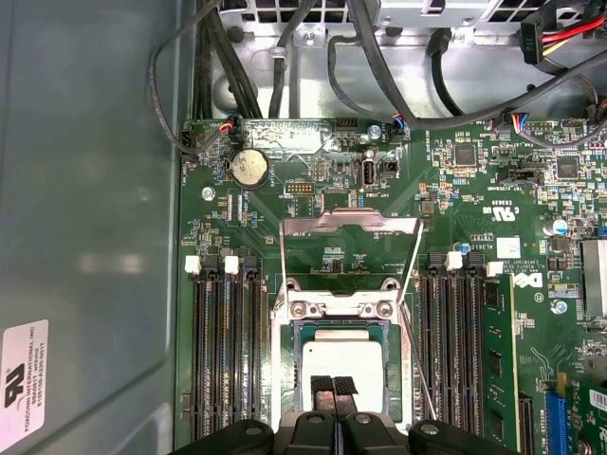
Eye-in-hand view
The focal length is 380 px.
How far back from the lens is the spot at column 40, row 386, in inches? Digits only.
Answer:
4.1
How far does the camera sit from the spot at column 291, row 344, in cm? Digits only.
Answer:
20.4
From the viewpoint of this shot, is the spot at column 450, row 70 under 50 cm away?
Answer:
Yes.
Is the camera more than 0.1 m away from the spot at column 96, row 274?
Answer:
Yes.
